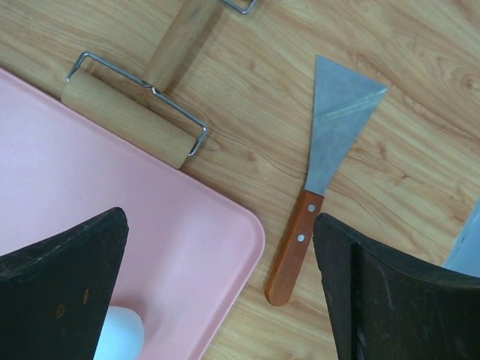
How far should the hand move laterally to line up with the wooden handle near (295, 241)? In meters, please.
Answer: Estimate: 0.067 meters right.
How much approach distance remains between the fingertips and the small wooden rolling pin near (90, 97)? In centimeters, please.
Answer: Around 12.3 centimeters to go.
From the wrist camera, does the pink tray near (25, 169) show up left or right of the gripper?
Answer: Left.
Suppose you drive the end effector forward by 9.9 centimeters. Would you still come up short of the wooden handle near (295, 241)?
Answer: no
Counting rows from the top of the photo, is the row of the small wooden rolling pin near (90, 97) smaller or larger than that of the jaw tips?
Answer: The row number is smaller for the small wooden rolling pin near (90, 97).
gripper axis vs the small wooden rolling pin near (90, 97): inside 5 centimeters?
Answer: no
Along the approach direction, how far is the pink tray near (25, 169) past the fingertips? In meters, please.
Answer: About 0.092 meters, forward only.
